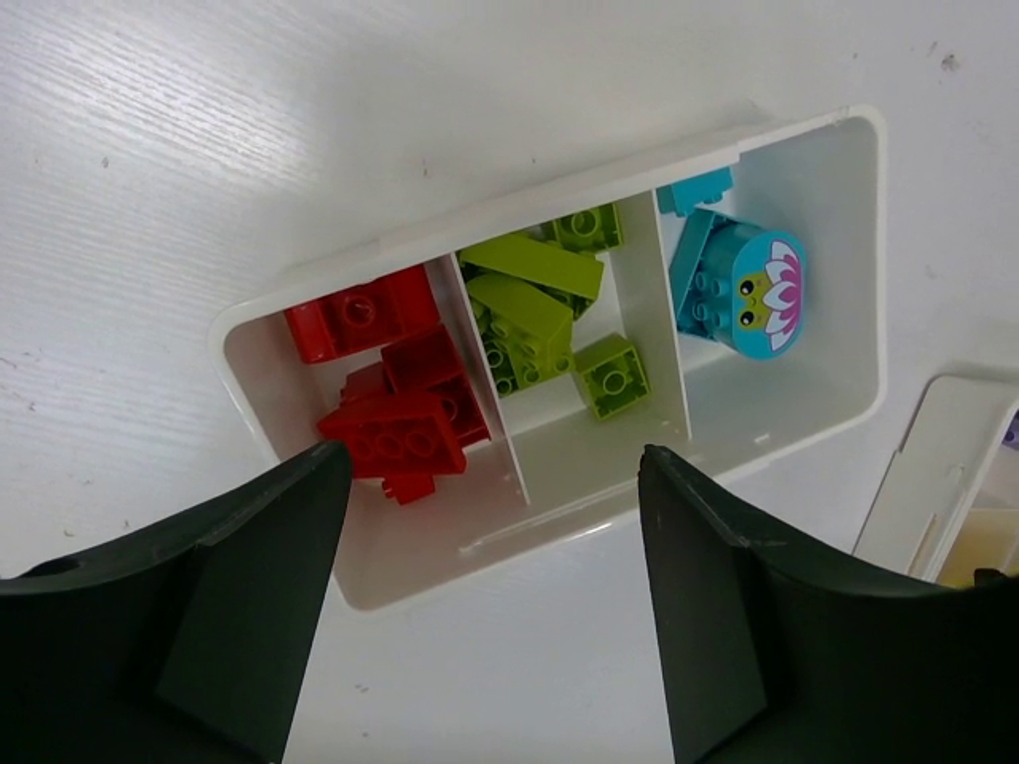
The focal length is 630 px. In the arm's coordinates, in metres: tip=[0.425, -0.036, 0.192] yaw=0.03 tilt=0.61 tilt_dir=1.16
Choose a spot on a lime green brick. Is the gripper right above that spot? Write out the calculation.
Lime green brick: pixel (610, 373)
Where the gripper would land: (411, 331)
Error right in the image ≈ 0.103 m
Error up in the image ≈ -0.034 m
Image right, in the arm's axes = (cos(yaw), sin(yaw)) = (cos(0.03), sin(0.03)) = (1.000, 0.030)
Image up, in the arm's axes = (-sin(yaw), cos(yaw)) = (-0.030, 1.000)
Move = error right * image right + error up * image up = 0.103 * (1.000, 0.030) + (-0.034) * (-0.030, 1.000) = (0.104, -0.031) m
New position = tip + move = (0.425, -0.036) + (0.104, -0.031) = (0.529, -0.067) m
Distance to move = sqrt(0.104^2 + (-0.031)^2) = 0.109 m
Lined up (within 0.02 m)? 0.109 >= 0.02, so no
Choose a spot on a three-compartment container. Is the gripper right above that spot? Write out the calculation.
Three-compartment container: pixel (553, 476)
Where the gripper would land: (411, 331)
Error right in the image ≈ 0.065 m
Error up in the image ≈ -0.077 m
Image right, in the arm's axes = (cos(yaw), sin(yaw)) = (cos(0.03), sin(0.03)) = (1.000, 0.030)
Image up, in the arm's axes = (-sin(yaw), cos(yaw)) = (-0.030, 1.000)
Move = error right * image right + error up * image up = 0.065 * (1.000, 0.030) + (-0.077) * (-0.030, 1.000) = (0.067, -0.075) m
New position = tip + move = (0.425, -0.036) + (0.067, -0.075) = (0.492, -0.111) m
Distance to move = sqrt(0.067^2 + (-0.075)^2) = 0.101 m
Lined up (within 0.02 m)? 0.101 >= 0.02, so no
